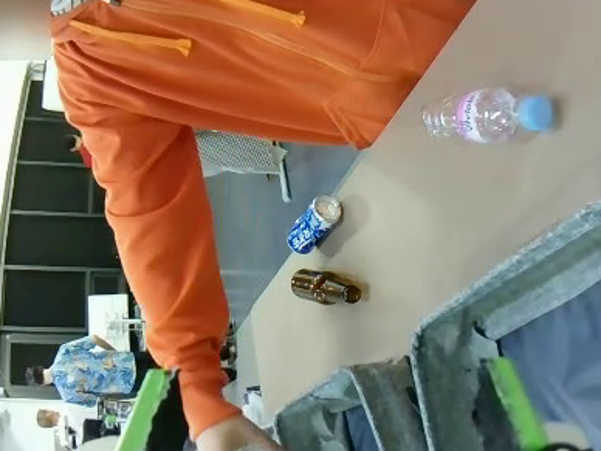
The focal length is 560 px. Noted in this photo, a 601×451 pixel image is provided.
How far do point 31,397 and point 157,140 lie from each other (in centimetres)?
629.6

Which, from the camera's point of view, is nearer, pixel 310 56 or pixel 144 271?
pixel 310 56

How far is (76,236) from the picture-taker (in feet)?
22.763

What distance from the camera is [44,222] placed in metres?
6.826

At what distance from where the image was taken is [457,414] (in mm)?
531

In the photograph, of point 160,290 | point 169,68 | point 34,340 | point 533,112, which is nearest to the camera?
point 533,112

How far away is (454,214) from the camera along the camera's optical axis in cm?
62.1

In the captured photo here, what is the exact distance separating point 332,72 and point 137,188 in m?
0.299

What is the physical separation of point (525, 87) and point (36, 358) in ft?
22.138

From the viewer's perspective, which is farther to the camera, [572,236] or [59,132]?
[59,132]

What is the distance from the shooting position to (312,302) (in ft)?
3.291

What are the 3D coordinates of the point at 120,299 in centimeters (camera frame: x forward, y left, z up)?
(586.7, 198.2, -81.8)

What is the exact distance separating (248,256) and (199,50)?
12.842 ft

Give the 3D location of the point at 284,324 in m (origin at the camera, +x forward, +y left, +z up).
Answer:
(1.136, 0.034, -0.205)

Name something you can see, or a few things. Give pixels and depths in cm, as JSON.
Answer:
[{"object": "blue can", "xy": [313, 225], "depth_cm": 90.9}]

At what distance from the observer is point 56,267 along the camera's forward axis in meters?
6.665

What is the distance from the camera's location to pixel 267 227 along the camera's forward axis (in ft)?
13.338

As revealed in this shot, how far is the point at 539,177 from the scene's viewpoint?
19.53 inches
